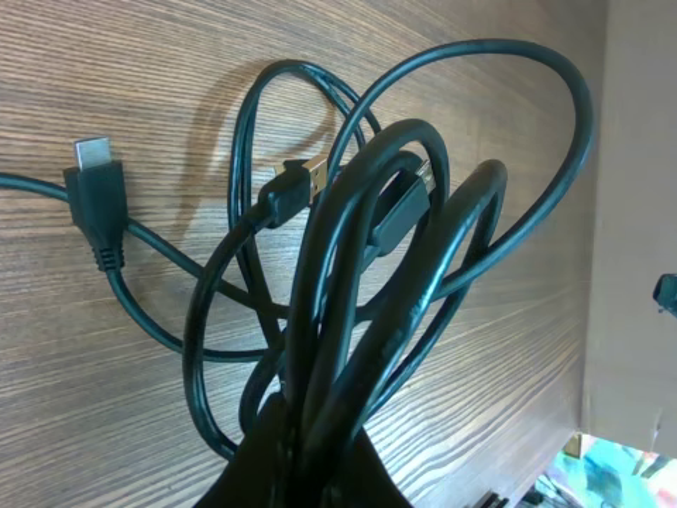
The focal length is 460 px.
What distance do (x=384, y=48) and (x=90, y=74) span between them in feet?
0.725

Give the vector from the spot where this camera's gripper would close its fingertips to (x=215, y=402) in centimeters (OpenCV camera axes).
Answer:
(-6.2, 4.9, 15.7)

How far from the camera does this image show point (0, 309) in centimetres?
17.2

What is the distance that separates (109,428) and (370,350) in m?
0.188

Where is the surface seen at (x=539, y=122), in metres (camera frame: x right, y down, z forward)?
(0.252, -0.166, 0.589)

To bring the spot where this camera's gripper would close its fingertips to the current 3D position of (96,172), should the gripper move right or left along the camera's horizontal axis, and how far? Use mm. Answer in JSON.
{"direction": "left", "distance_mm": 90}

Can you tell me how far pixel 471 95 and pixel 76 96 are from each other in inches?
14.44

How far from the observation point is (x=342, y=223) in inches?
3.49

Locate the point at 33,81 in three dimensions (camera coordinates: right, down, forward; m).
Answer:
(-0.122, -0.069, 0.175)

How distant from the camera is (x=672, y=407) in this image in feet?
2.550

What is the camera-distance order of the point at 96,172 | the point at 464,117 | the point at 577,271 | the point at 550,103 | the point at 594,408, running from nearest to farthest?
1. the point at 96,172
2. the point at 464,117
3. the point at 550,103
4. the point at 577,271
5. the point at 594,408

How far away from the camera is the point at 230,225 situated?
24.6 cm

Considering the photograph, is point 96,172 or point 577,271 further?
point 577,271

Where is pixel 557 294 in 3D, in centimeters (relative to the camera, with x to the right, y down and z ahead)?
(32.5, 6.0, 69.9)

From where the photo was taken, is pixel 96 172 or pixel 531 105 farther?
pixel 531 105

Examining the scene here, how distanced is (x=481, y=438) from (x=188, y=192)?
1.497 ft

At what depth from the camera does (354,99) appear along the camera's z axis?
317 millimetres

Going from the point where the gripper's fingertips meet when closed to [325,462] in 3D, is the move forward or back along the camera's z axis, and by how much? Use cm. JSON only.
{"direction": "back", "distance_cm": 2.4}

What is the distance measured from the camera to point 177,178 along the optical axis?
22.5 centimetres

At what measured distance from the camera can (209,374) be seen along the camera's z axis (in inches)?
9.77

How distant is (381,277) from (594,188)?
61.4cm

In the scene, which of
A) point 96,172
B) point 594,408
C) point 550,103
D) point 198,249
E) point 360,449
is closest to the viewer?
point 360,449

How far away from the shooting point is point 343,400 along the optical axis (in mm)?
73

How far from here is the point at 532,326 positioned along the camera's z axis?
0.627 m

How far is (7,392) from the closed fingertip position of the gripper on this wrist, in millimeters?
152

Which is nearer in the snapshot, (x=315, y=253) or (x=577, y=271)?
(x=315, y=253)

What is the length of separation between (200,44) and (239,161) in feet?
0.202
